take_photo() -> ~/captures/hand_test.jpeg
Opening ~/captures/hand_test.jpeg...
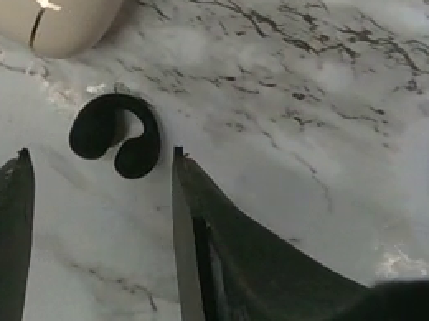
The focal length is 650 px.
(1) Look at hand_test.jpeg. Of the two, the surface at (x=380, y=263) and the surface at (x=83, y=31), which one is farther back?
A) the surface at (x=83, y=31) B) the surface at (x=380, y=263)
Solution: B) the surface at (x=380, y=263)
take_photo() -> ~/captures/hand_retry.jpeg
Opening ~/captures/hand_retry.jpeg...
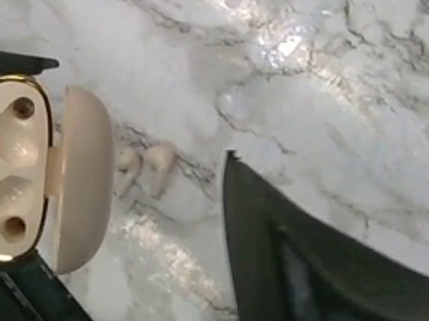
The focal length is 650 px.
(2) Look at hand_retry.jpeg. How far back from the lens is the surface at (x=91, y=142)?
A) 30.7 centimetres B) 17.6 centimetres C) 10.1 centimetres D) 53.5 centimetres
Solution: B) 17.6 centimetres
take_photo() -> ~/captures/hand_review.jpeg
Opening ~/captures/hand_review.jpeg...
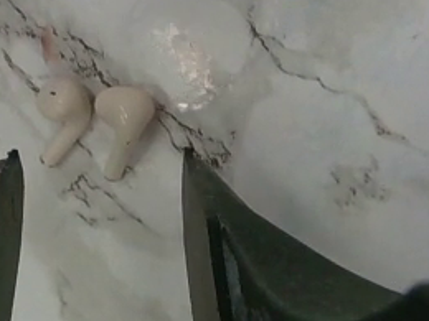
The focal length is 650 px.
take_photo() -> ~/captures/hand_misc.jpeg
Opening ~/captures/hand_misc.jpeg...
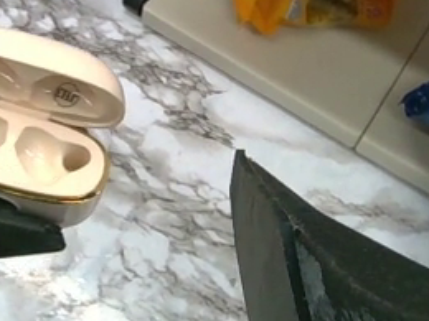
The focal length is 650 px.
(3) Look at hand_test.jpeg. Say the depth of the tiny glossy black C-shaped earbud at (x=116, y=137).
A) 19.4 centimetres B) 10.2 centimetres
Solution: A) 19.4 centimetres
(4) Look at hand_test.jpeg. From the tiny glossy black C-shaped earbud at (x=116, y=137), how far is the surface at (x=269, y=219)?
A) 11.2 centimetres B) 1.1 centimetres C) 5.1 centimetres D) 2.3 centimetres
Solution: C) 5.1 centimetres
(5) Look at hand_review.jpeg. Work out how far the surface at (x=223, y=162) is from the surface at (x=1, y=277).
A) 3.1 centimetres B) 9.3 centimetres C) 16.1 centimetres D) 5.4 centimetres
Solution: B) 9.3 centimetres
